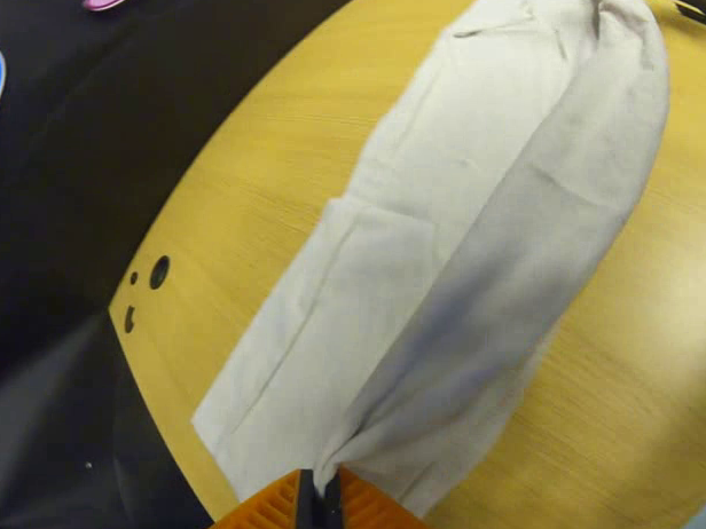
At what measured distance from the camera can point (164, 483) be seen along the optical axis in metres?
0.477

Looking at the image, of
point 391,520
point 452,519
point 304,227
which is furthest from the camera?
point 304,227

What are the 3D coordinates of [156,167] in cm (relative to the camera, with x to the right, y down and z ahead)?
(-31.4, -19.2, 52.4)

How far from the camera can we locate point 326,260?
297 mm

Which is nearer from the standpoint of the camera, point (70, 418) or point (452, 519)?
point (452, 519)

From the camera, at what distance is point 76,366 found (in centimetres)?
48.4

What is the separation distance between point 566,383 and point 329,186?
0.275 m

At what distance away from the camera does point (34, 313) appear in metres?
0.422

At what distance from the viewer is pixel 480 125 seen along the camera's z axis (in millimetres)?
272

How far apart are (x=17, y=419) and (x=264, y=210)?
1.860 feet

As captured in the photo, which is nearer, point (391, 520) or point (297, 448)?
point (391, 520)

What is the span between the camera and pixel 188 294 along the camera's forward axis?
1.333 feet

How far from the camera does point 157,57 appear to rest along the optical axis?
42.1 centimetres

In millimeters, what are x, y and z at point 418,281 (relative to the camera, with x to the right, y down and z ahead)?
(44, 12, 243)

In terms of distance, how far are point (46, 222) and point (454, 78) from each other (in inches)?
22.44

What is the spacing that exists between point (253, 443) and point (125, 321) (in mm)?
371

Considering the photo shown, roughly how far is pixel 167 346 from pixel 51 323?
29.1cm

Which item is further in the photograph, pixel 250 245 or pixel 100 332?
pixel 100 332

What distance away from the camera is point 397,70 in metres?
0.378

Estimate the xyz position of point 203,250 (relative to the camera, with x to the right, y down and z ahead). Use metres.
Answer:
(-0.184, -0.024, 0.429)

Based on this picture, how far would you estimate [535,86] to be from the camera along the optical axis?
0.257 metres

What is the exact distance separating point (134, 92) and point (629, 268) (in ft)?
2.049

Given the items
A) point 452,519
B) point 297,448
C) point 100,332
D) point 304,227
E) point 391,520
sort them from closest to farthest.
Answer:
point 391,520 → point 452,519 → point 297,448 → point 304,227 → point 100,332
